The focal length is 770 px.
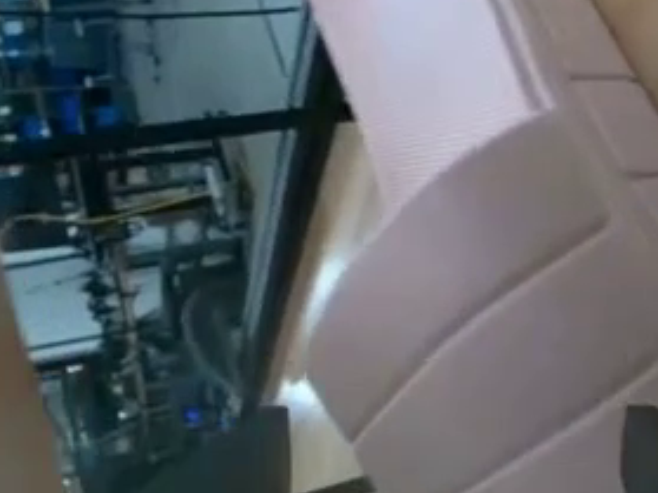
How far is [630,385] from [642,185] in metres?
0.04

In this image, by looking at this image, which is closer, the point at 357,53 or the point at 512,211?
the point at 512,211

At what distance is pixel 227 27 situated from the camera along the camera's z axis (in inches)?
170.58

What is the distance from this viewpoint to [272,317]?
516mm

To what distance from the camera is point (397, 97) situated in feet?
0.69

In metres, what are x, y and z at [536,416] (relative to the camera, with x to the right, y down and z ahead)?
(0.037, 0.030, 0.131)

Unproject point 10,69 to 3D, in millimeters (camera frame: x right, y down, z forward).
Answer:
(-1930, -1074, 4934)

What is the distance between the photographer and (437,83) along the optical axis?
18.8 cm

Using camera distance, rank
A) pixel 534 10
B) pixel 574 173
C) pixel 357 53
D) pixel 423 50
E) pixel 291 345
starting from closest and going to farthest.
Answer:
pixel 574 173 → pixel 534 10 → pixel 423 50 → pixel 357 53 → pixel 291 345

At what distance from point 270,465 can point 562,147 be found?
0.250 feet

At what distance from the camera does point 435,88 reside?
190mm

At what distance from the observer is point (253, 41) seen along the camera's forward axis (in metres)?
3.89

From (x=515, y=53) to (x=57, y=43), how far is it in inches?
209.76

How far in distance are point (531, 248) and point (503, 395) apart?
27mm

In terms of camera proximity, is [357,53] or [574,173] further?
[357,53]

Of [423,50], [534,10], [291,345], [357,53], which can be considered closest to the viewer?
[534,10]

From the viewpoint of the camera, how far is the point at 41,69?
4.98 metres

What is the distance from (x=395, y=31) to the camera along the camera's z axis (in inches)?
8.08

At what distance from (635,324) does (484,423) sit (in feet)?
0.11

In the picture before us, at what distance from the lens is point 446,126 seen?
187 mm

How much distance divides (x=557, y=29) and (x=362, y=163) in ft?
0.56

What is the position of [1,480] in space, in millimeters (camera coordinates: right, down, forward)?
(-71, 51, 170)
